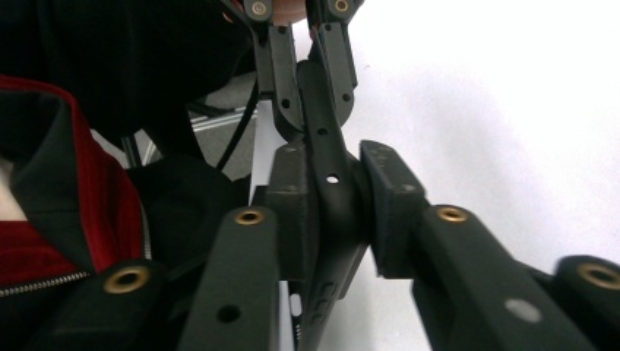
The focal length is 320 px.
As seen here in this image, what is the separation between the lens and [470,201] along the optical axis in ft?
0.790

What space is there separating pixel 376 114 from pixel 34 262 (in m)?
0.302

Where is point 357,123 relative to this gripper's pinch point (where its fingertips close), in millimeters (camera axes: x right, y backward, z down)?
(39, -206, -58)

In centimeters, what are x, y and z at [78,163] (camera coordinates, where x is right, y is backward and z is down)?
(-17.8, -24.3, -0.9)

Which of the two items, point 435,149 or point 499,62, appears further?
point 499,62

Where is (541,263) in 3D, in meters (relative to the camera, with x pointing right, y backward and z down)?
(0.151, -0.205, 0.058)

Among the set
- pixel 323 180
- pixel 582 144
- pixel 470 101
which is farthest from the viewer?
pixel 470 101

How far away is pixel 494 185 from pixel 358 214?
8.12 inches

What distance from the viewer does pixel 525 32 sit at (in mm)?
332

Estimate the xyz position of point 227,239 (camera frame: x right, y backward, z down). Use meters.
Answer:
(-0.017, -0.065, 0.013)

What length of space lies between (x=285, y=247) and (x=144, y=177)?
339 millimetres

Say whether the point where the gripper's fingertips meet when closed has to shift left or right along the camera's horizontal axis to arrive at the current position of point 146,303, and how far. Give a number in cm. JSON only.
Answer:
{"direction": "left", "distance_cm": 3.6}

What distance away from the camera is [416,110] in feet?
1.012

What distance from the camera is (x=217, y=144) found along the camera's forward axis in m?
1.297

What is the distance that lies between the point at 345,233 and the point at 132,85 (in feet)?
1.019

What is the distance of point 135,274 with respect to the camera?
6.0 centimetres

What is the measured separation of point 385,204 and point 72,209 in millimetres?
252

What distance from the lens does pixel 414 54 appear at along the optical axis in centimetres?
35.7

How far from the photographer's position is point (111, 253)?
24.1 centimetres

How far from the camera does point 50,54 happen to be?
275 mm

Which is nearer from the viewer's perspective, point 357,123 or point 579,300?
point 579,300

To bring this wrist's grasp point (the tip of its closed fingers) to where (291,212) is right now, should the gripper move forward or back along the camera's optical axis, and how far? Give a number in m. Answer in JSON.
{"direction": "back", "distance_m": 0.038}

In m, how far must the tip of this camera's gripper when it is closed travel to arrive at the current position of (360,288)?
0.138

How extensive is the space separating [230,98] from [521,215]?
1336mm

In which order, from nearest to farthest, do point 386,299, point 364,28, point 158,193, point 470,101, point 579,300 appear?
1. point 579,300
2. point 386,299
3. point 470,101
4. point 158,193
5. point 364,28

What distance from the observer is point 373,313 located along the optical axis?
0.214 metres

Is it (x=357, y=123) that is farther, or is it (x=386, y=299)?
(x=357, y=123)
